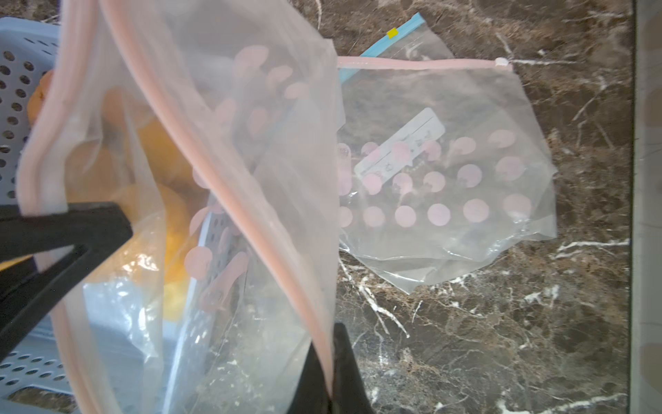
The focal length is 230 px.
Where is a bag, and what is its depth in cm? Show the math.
Pixel: (447, 170)
Opposite edges: (380, 40), (474, 269)
Apparent size = √((474 − 380)² + (269 − 40)²) = 248 px
True size ≈ 29.8 cm
Distance = focal length × true size ÷ apparent size = 230 × 29.8 ÷ 248 = 27.6 cm
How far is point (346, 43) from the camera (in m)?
0.312
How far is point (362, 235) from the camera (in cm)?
28.8
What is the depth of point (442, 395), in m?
0.275
